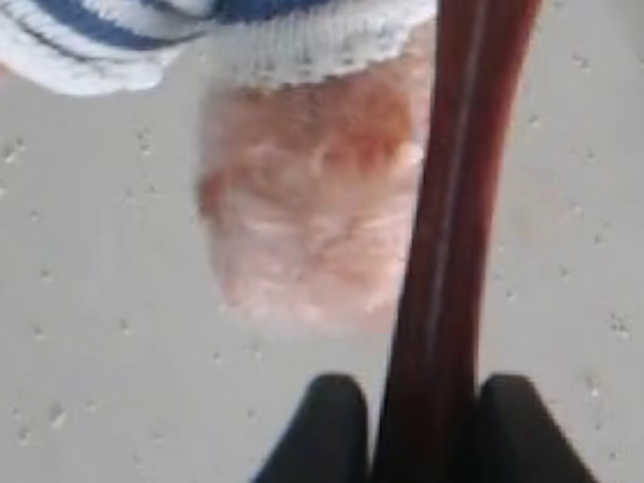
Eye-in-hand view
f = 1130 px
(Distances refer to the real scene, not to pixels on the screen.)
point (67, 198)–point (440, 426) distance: 28.2 cm
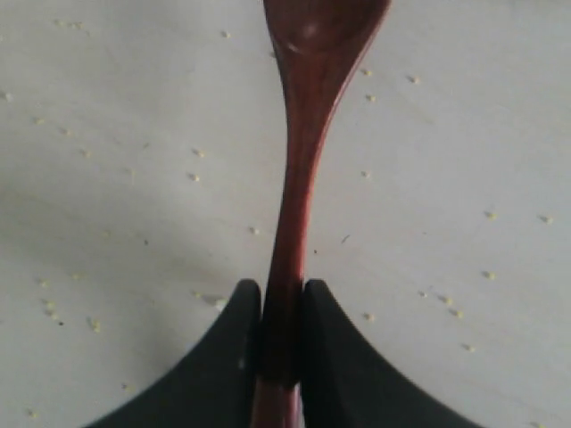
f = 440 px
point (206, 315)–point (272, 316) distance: 4.8 cm
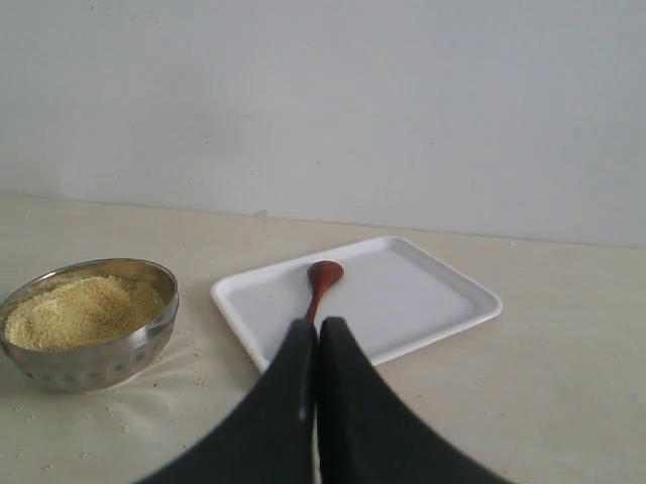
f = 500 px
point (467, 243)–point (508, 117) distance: 16.7 cm
